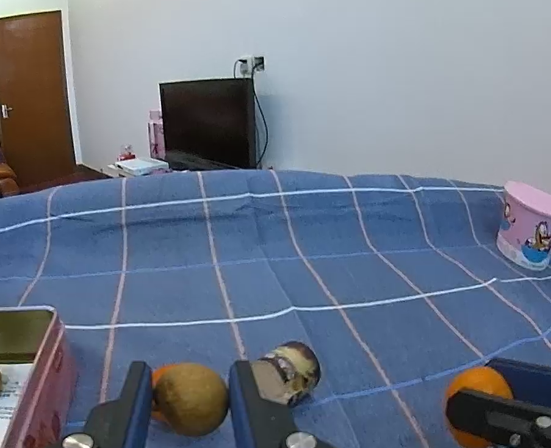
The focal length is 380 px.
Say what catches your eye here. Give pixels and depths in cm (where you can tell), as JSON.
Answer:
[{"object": "open tin box", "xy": [45, 380], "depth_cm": 14.8}, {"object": "pink cartoon cup", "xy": [533, 231]}, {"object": "blue checked cloth", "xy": [323, 264], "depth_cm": 36.8}, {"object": "brown kiwi", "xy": [191, 401], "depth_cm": 10.4}, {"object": "orange", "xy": [162, 370]}]

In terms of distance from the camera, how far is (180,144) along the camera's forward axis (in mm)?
2068

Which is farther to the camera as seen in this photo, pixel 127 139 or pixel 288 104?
pixel 127 139

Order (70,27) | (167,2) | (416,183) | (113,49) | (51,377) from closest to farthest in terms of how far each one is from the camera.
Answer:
1. (51,377)
2. (416,183)
3. (167,2)
4. (113,49)
5. (70,27)

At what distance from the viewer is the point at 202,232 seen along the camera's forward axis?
390mm

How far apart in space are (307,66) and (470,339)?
1.45 metres

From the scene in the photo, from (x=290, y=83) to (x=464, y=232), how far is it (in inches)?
51.17

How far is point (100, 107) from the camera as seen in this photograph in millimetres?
3209

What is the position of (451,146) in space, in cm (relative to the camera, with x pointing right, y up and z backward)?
(60.2, 27.3, -114.7)

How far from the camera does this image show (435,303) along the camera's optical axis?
31.2cm

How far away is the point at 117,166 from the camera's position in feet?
7.16

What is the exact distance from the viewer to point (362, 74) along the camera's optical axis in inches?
52.25

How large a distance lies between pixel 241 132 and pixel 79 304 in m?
1.50

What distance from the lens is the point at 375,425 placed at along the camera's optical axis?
0.608 feet

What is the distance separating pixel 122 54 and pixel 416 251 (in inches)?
116.90

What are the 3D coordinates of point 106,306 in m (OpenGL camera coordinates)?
(-0.136, -0.066, -0.274)

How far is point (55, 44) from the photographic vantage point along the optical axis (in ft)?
11.18

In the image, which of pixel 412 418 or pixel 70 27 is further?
pixel 70 27
